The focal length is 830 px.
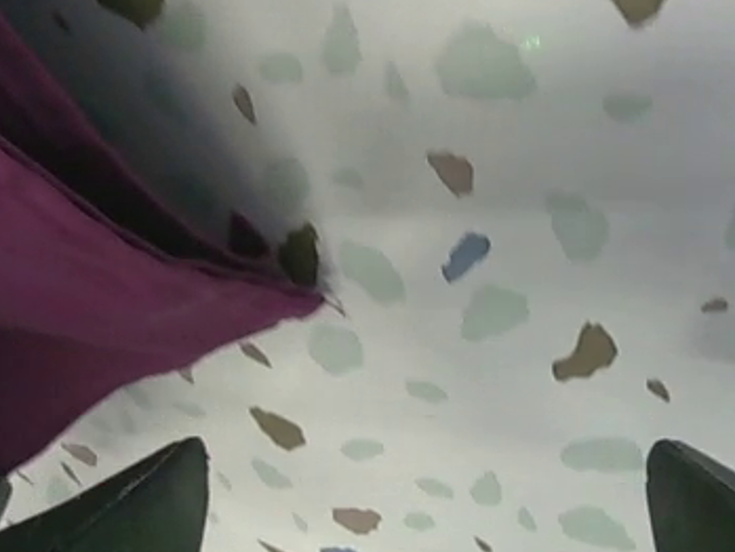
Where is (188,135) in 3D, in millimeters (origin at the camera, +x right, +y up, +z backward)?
(-42, 33, -206)

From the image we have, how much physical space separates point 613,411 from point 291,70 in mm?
102

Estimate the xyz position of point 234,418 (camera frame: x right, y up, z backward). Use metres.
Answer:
(-0.041, -0.045, -0.262)

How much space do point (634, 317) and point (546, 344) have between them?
2.3 cm

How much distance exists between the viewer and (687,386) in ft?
0.55

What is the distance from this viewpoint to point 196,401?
0.879 ft

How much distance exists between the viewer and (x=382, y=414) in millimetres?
224

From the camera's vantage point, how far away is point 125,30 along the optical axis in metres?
0.20

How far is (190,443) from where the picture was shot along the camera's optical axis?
5.64 inches

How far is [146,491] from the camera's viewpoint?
0.12m

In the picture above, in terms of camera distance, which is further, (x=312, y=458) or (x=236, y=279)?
(x=312, y=458)

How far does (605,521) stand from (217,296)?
0.361ft

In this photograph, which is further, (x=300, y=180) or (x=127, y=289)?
(x=300, y=180)

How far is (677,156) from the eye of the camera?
0.475ft

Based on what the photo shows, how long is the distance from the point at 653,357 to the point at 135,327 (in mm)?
113

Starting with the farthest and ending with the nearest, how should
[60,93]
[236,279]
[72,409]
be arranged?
[72,409] → [236,279] → [60,93]

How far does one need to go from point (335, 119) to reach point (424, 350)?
0.06 m

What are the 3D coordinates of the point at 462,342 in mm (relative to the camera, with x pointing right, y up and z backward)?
(22, -16, -194)

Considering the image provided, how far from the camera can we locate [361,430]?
9.15 inches

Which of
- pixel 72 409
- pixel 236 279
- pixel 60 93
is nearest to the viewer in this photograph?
pixel 60 93

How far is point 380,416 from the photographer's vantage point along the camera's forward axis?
0.23m

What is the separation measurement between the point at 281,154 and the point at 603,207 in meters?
0.07

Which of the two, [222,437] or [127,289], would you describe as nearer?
[127,289]
